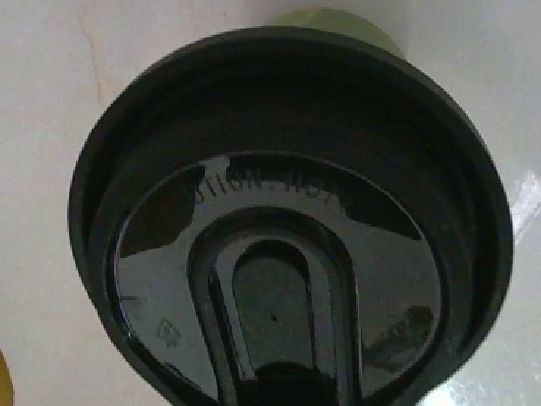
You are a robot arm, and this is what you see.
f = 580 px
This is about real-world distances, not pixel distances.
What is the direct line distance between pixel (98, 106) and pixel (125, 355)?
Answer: Best guess: 13.3 cm.
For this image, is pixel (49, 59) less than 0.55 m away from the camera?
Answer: Yes
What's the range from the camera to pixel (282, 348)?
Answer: 10.8 cm, roughly.
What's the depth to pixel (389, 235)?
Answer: The depth is 9.5 cm.
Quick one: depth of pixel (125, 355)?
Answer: That's 12.1 cm.
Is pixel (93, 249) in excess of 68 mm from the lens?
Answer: Yes
